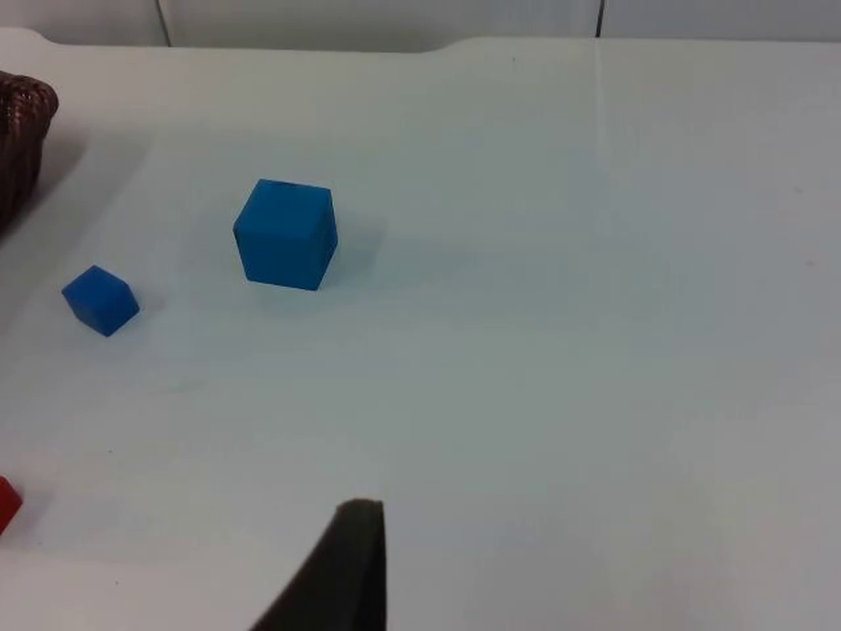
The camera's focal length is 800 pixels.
<question>Can you confirm whether the small blue block at <100, 300> is narrower than 0.6 inches?</question>
<answer>No</answer>
<question>Given the location of the large blue block at <285, 235>, what camera-frame translation (left/right, up/down, forward/back) would bring the small blue block at <100, 300> to it?</question>
<answer>Right 4.5 inches, up 1.6 inches, forward 0.0 inches</answer>
